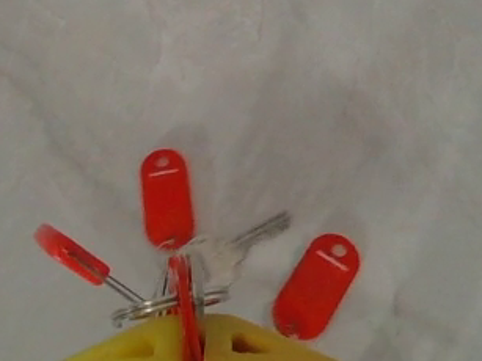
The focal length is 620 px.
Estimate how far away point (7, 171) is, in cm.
29.4
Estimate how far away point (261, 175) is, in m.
0.28
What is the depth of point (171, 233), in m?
0.27
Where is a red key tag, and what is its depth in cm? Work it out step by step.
Position in the image: (319, 283)
Edge pixels: (292, 273), (339, 300)
Span in pixels = √((339 - 292)² + (300 - 273)²) = 54 px
True span ≈ 2.2 cm
Distance from the camera = focal length · true span / span in pixels = 620 · 2.2 / 54 = 25.3 cm
